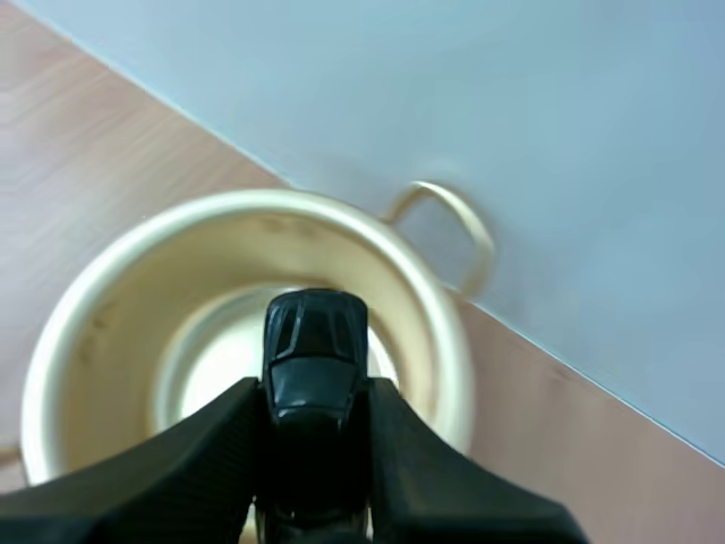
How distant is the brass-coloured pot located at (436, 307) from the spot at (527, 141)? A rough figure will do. 7 cm
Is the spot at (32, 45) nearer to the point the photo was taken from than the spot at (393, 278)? nope
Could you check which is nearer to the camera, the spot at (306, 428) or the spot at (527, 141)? the spot at (306, 428)
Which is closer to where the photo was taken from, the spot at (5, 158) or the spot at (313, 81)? the spot at (313, 81)
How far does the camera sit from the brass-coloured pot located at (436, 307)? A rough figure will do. 17 cm
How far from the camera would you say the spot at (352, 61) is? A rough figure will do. 17 cm
